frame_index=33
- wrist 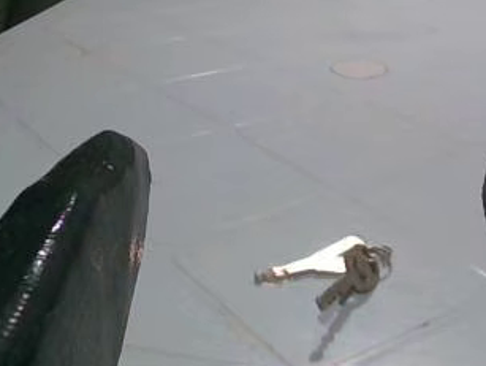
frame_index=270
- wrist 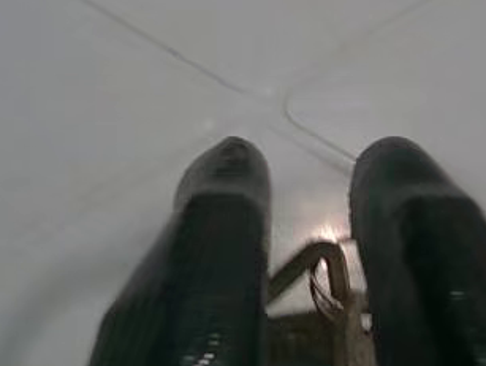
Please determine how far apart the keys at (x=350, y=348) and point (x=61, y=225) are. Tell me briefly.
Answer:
Around 7.0 cm, point to point.
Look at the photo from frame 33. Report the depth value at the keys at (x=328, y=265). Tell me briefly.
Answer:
Maybe 30.9 cm.
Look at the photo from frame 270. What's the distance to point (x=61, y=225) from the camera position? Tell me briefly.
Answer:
14.8 cm, roughly.
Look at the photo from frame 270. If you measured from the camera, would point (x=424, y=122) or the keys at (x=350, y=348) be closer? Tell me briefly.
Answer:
the keys at (x=350, y=348)
